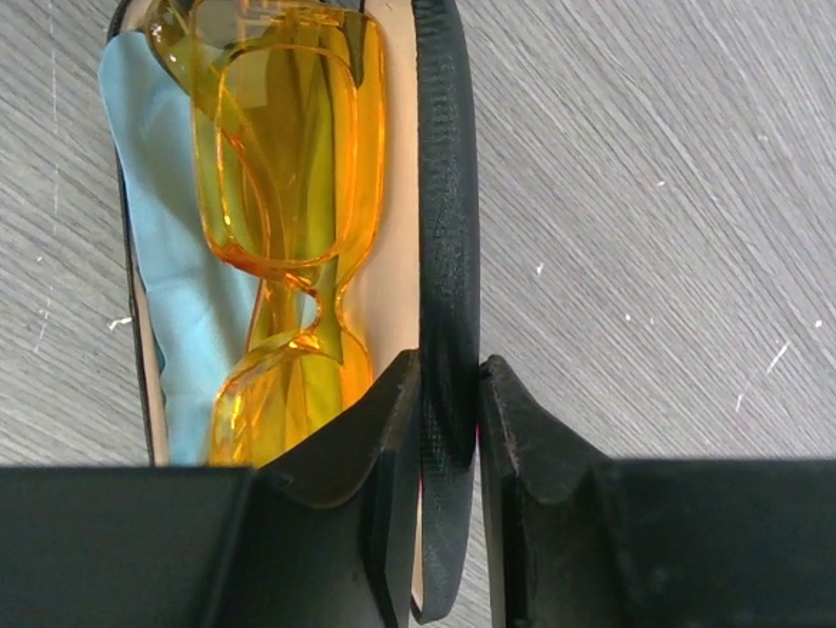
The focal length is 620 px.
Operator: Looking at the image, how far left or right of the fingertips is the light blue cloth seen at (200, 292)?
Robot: From here, 0.062 m to the left.
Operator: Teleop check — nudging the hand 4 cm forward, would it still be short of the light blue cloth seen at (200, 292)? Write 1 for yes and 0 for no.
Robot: 0
